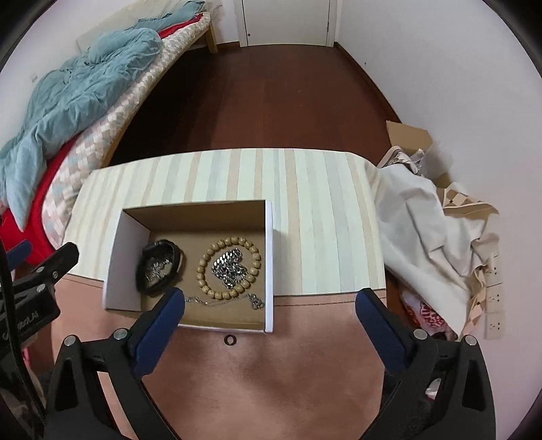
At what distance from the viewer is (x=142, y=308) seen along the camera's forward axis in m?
0.225

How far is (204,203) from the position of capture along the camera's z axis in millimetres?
198

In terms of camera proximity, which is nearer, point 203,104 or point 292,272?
point 292,272

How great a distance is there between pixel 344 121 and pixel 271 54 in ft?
3.547

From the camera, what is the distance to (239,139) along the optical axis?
91.0 cm

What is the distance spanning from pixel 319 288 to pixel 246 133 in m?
0.887

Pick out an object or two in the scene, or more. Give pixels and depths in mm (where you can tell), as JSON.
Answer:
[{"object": "coiled silver chain", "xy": [230, 266]}, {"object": "box", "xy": [269, 257], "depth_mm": 174}, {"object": "black band", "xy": [159, 269]}, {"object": "ring", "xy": [230, 339]}, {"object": "thin chain", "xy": [256, 302]}]

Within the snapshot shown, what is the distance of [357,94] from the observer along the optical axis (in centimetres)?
106.4

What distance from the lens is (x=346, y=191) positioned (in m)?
0.278

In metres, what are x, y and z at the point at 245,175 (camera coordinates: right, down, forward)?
(-0.035, -0.079, 0.293)

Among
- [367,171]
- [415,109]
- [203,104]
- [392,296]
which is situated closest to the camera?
[367,171]

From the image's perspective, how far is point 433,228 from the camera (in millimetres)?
451

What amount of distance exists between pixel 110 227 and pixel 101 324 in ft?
0.525

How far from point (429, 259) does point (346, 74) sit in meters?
1.458

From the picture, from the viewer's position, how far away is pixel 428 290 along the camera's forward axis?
1.464 ft

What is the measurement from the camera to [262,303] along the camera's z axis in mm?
225

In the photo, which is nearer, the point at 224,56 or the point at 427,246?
the point at 427,246

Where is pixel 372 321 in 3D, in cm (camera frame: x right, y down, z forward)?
(4.9, 4.3, 8.4)
